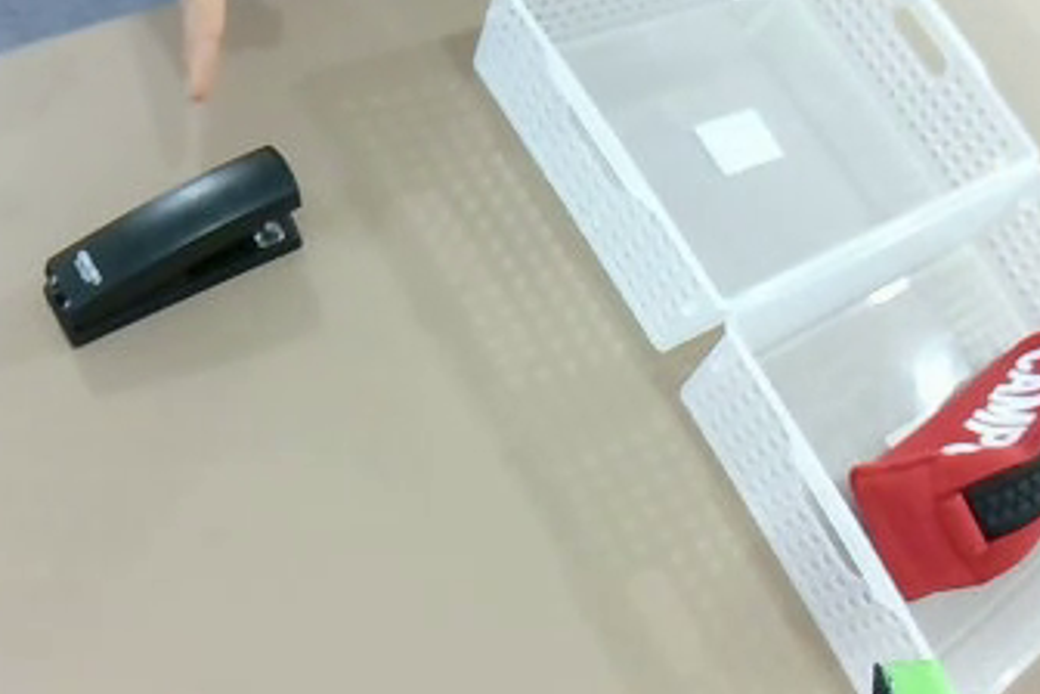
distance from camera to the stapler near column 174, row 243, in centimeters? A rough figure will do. 46
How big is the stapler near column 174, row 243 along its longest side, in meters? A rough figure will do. 0.12
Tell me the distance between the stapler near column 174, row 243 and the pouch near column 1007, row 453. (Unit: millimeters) 390
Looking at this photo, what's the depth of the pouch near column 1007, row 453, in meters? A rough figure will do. 0.49
